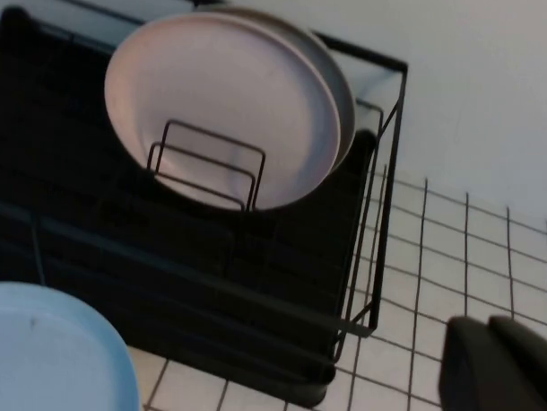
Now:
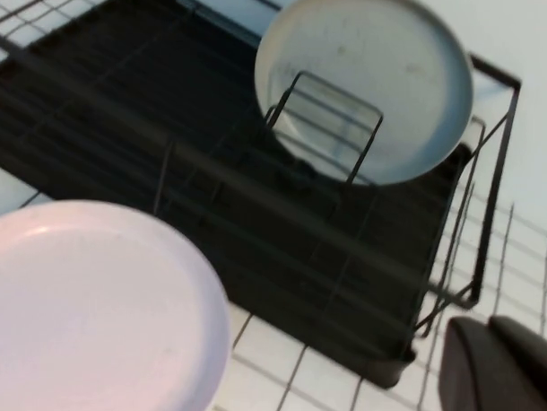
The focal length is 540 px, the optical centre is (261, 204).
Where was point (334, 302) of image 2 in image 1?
[252, 330]
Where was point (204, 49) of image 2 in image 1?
[85, 82]
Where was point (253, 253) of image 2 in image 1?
[162, 296]
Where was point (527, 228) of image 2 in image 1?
[444, 200]
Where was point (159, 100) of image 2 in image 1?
[42, 149]
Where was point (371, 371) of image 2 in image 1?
[295, 394]
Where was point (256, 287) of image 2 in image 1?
[168, 332]
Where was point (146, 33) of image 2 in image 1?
[20, 76]
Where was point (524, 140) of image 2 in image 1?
[422, 120]
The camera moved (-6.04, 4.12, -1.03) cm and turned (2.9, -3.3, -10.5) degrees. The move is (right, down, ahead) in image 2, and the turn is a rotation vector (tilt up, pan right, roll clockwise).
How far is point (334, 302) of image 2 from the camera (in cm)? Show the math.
In image 1: (252, 330)
Lens distortion: small
With the camera's turn undone = (252, 330) rotated by (-2.9, 3.3, 10.5) degrees = (257, 358)
Parallax in x = 257 - 334 = -77 px
Pixels from centre = 257 - 261 = -4 px
Depth = (focal length * move right - pixels from centre * move ahead) / parallax = (540 * (-6.04) - (-4) * (-1.03)) / (-77) = (-3261.6 - 4.12) / (-77) = -3265.72 / (-77) = 42.4 cm
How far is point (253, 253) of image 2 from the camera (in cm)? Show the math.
In image 1: (162, 296)
Lens distortion: small
With the camera's turn undone = (162, 296) rotated by (-2.9, 3.3, 10.5) degrees = (175, 306)
Parallax in x = 175 - 253 = -78 px
Pixels from centre = 175 - 261 = -86 px
Depth = (focal length * move right - pixels from centre * move ahead) / parallax = (540 * (-6.04) - (-86) * (-1.03)) / (-78) = (-3261.6 - 88.58) / (-78) = -3350.18 / (-78) = 43.0 cm
